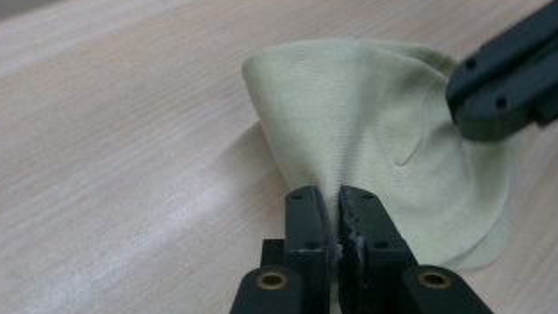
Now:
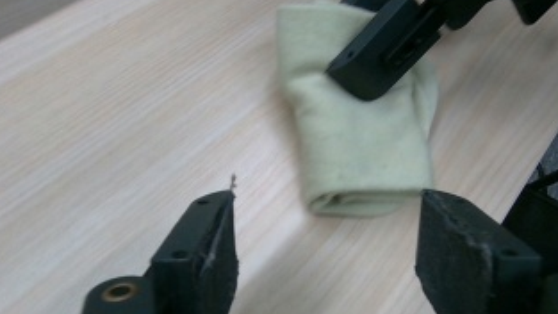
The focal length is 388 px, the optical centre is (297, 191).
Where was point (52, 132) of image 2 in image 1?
[94, 132]
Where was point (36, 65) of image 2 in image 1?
[80, 45]
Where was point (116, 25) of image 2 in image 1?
[176, 13]
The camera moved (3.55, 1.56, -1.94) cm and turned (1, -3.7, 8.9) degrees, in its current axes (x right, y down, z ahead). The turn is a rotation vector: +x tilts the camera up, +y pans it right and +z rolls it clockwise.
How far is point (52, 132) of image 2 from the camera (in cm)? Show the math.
In image 1: (94, 132)
Lens distortion: small
Corrected for the turn = (94, 132) rotated by (-1, 3.7, -8.9) degrees = (119, 170)
Shift in x = 119 − 52 = 67 px
Pixels from centre = 119 − 297 = -178 px
Depth = (focal length × move right − pixels from centre × move ahead) / shift = (388 × 3.55 − (-178) × (-1.94)) / 67 = (1377.4 − 345.32) / 67 = 1032.08 / 67 = 15.4 cm
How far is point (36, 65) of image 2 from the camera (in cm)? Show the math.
In image 1: (80, 45)
Lens distortion: small
Corrected for the turn = (80, 45) rotated by (-1, 3.7, -8.9) degrees = (94, 89)
Shift in x = 94 − 36 = 58 px
Pixels from centre = 94 − 297 = -203 px
Depth = (focal length × move right − pixels from centre × move ahead) / shift = (388 × 3.55 − (-203) × (-1.94)) / 58 = (1377.4 − 393.82) / 58 = 983.58 / 58 = 17.0 cm
